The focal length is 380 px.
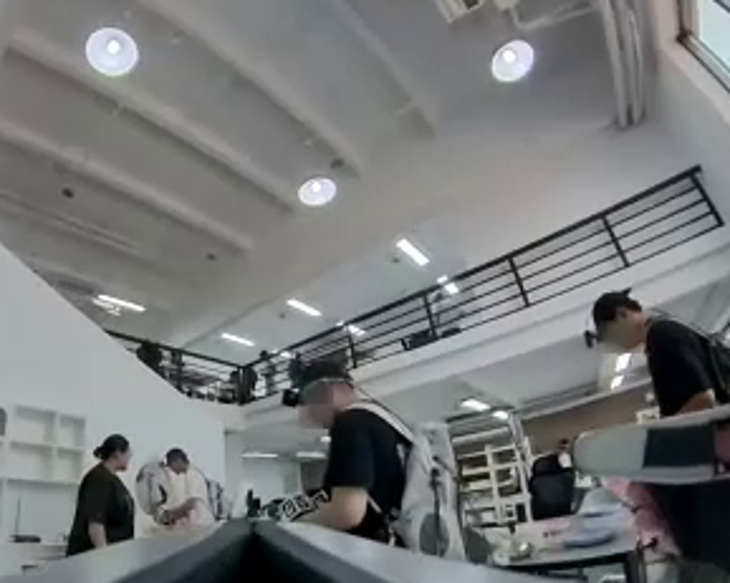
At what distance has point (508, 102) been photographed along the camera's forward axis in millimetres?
6314

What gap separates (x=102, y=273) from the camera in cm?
784.9

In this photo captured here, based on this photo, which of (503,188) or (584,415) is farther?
(584,415)

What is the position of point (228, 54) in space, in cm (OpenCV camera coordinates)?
(-166.1, -331.2, 460.2)

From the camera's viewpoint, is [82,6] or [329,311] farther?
[329,311]

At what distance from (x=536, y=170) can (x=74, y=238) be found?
29.225 feet

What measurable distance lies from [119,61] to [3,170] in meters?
4.055

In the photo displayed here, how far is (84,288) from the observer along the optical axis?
25.237ft

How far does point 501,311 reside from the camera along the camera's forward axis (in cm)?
577.7

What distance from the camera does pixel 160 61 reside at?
4.614 metres

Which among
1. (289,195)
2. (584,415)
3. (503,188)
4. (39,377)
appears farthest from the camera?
(584,415)

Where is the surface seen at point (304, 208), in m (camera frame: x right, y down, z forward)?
(-1.238, -1.795, 8.063)

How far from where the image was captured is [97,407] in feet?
10.444

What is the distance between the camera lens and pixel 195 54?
15.497 feet

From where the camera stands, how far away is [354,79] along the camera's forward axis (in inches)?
224.82

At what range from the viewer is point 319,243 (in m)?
7.869

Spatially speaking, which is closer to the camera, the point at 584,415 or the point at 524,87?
the point at 524,87

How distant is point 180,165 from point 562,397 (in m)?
9.751

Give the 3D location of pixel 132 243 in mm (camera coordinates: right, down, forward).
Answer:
(-5031, -1185, 7348)

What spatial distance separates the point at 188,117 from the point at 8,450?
5.505m

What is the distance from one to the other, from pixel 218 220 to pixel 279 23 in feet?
14.399

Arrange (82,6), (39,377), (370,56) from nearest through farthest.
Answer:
(39,377), (82,6), (370,56)

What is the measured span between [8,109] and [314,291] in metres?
7.517
